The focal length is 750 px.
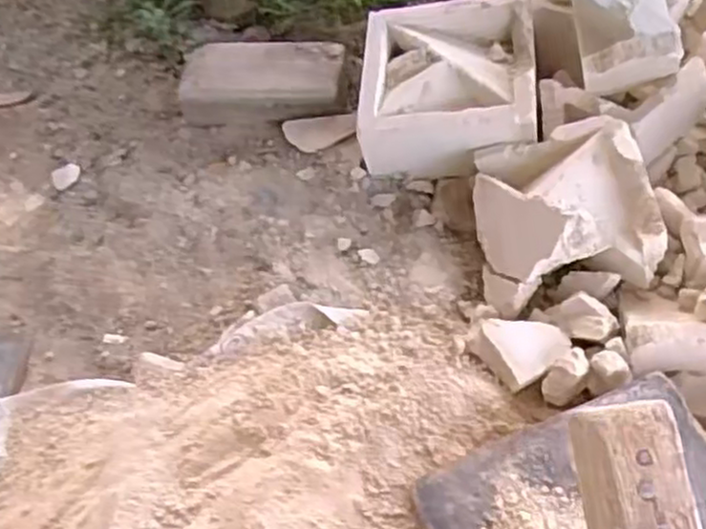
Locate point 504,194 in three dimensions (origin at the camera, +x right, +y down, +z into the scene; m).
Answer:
(0.157, -0.073, 0.776)

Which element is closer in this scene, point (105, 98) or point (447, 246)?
point (447, 246)

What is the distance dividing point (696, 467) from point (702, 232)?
0.837ft

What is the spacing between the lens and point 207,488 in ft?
2.088

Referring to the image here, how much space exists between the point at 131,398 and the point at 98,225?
0.266 m

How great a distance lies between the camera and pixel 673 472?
407 millimetres

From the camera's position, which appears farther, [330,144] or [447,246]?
[330,144]

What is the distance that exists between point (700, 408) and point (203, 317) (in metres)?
0.502

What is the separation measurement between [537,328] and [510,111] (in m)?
0.243

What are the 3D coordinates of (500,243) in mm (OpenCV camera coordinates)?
(151, -21, 772)

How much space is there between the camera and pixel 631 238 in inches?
28.60

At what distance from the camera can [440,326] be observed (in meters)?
0.753

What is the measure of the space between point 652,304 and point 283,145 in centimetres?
47.8

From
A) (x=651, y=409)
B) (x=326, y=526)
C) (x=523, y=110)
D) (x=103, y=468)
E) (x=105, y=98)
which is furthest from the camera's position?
(x=105, y=98)

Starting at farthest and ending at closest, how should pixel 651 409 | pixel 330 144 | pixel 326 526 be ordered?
pixel 330 144
pixel 326 526
pixel 651 409

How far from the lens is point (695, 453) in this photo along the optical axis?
2.001ft

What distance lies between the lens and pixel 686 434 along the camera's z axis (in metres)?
0.619

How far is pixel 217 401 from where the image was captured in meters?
0.696

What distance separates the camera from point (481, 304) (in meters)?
0.772

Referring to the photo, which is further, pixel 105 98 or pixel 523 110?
pixel 105 98

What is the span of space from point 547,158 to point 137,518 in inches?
21.03

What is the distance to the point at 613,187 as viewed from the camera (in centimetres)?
75.9

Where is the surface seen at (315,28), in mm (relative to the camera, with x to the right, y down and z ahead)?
(-52, -333, 1058)
